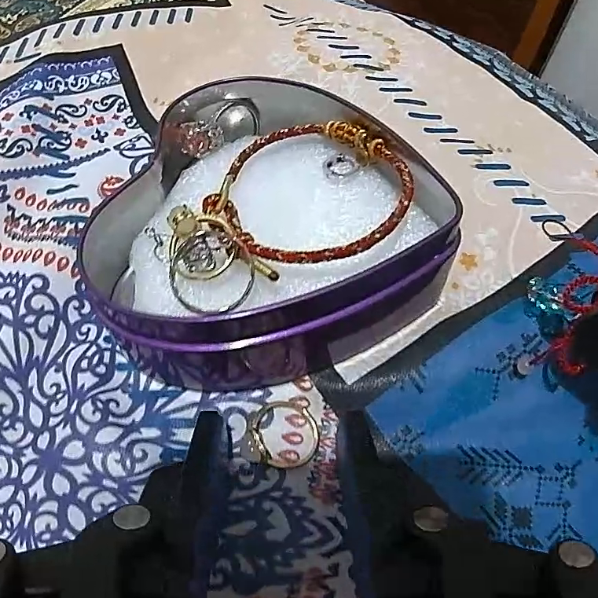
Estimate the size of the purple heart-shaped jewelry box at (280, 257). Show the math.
Physical size ≈ 8.5 cm
Edges: (149, 164), (388, 335)
Size in the image = sqrt((388 - 149)^2 + (335 - 164)^2) = 294 px
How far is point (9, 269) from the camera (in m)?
0.14
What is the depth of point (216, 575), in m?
0.10
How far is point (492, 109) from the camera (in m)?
0.19
